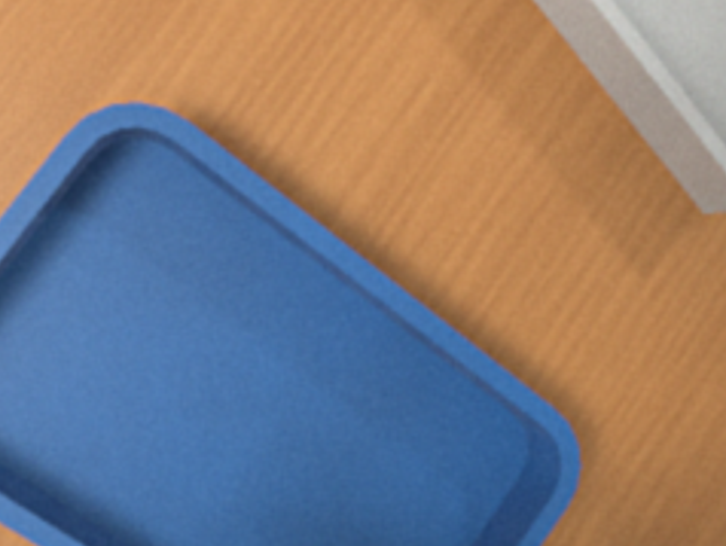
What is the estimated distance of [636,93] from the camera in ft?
0.804

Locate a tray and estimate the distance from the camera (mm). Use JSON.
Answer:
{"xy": [230, 422], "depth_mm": 231}

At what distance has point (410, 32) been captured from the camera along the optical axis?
243 mm

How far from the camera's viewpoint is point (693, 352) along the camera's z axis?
265mm

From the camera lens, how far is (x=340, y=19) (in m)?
0.238

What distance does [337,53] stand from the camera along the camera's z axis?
0.238m

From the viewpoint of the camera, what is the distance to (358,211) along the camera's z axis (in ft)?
0.789

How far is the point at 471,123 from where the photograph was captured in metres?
0.247

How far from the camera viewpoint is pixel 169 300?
227 millimetres
